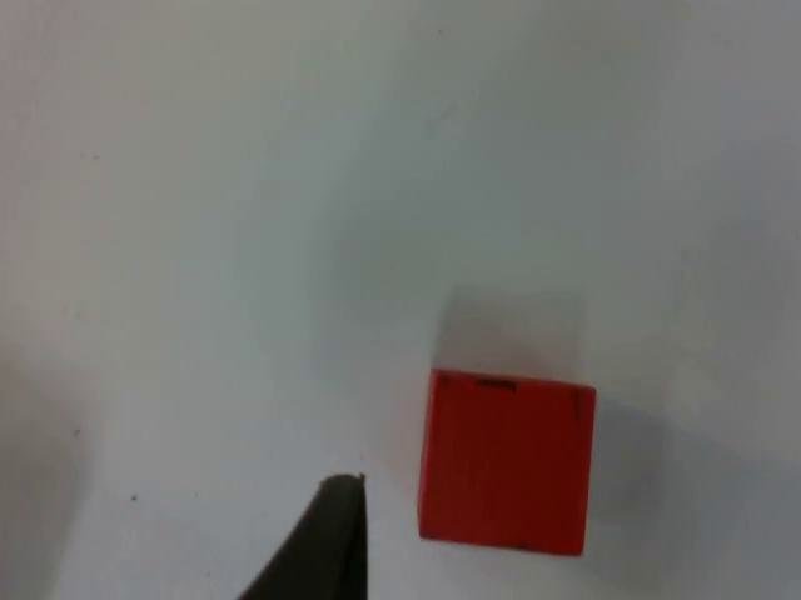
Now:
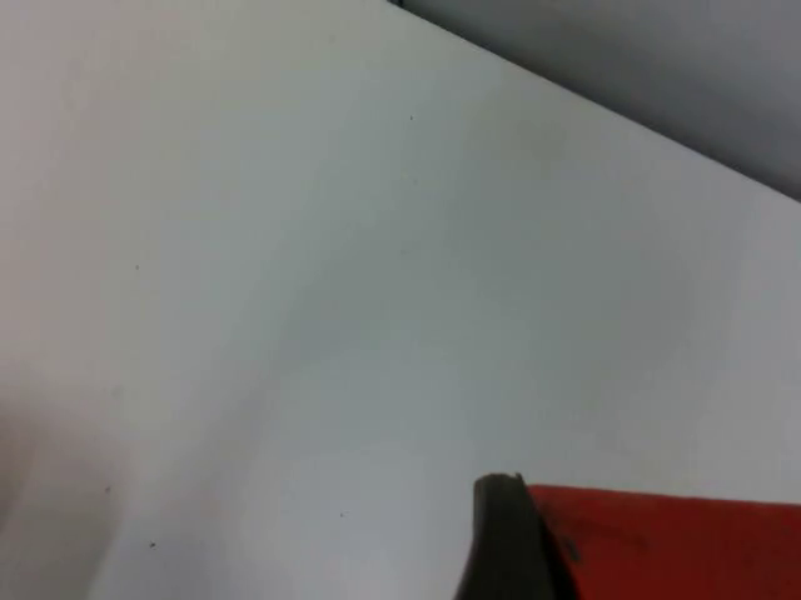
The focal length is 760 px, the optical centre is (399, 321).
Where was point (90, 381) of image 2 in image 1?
[51, 300]
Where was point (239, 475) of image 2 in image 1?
[237, 408]
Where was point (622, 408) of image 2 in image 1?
[709, 312]
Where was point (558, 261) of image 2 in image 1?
[627, 129]
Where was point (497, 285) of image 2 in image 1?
[548, 163]
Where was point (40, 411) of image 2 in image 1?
out of view
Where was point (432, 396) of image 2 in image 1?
[468, 307]
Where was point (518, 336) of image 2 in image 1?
[576, 228]
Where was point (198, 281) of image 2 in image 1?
[173, 173]
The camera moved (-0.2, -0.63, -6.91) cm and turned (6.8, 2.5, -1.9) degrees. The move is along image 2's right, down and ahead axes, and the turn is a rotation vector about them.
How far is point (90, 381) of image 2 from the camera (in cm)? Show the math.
Match in image 1: (51, 300)
Lens distortion: small
Corrected for the turn = (51, 300) rotated by (-6.8, -2.5, 1.9) degrees = (8, 379)
Shift in x = 8 - 90 = -82 px
Pixels from centre = 8 - 399 = -391 px
Depth = (focal length * move right - pixels from centre * move ahead) / shift = (760 * (-0.2) - (-391) * (-6.91)) / (-82) = (-152 - 2701.81) / (-82) = -2853.81 / (-82) = 34.8 cm
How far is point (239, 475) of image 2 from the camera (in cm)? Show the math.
Match in image 1: (237, 408)
Lens distortion: small
Corrected for the turn = (237, 408) rotated by (-6.8, -2.5, 1.9) degrees = (194, 496)
Shift in x = 194 - 239 = -45 px
Pixels from centre = 194 - 399 = -205 px
Depth = (focal length * move right - pixels from centre * move ahead) / shift = (760 * (-0.2) - (-205) * (-6.91)) / (-45) = (-152 - 1416.55) / (-45) = -1568.55 / (-45) = 34.9 cm
